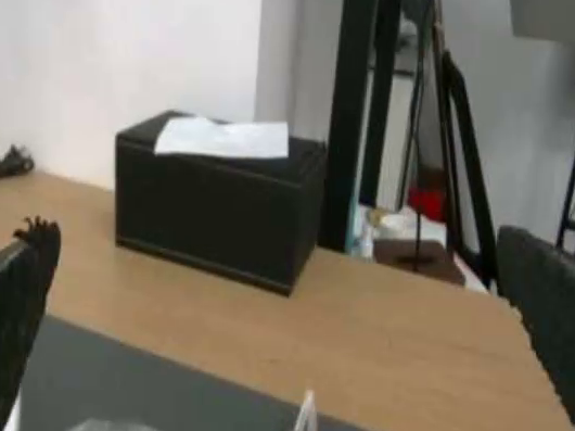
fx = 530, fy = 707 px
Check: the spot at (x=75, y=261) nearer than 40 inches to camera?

yes

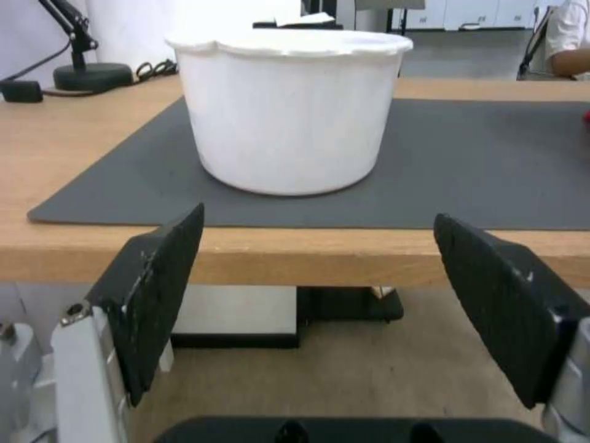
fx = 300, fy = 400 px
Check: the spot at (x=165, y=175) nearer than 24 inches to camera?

yes

